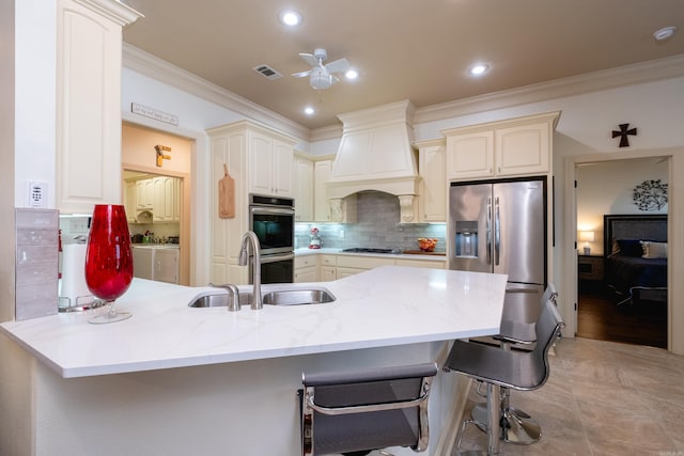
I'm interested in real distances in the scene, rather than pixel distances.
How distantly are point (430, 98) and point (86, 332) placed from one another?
4055 millimetres

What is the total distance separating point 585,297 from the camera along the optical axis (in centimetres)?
539

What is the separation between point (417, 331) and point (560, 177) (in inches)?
137

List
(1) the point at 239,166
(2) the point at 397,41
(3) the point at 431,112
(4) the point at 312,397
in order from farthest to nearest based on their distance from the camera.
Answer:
(3) the point at 431,112 > (1) the point at 239,166 > (2) the point at 397,41 > (4) the point at 312,397

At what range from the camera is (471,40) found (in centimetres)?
268

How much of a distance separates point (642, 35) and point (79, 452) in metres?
4.46

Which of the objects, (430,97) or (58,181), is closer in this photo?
(58,181)

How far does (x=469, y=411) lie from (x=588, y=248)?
5.90m

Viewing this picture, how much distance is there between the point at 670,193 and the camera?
10.2 ft

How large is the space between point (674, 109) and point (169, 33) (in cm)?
485

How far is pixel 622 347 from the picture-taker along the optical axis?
10.3 feet

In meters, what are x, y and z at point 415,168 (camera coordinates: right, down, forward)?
(0.97, -0.79, 4.04)

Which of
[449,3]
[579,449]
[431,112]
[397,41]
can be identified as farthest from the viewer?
[431,112]

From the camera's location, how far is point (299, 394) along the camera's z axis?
37.6 inches

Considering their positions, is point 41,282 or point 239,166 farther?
point 239,166

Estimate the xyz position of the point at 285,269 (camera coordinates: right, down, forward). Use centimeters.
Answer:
(-71, 53, 386)

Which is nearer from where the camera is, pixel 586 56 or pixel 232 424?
pixel 232 424

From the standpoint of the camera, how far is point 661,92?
3.10 meters

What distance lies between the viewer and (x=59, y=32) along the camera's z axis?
1275 mm

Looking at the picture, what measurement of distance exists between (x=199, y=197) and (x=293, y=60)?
6.00 feet

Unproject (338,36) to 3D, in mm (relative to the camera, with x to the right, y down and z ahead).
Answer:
(-32, -1650, 2633)

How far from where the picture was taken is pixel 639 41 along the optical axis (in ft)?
8.83

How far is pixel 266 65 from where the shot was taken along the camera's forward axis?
3111 mm
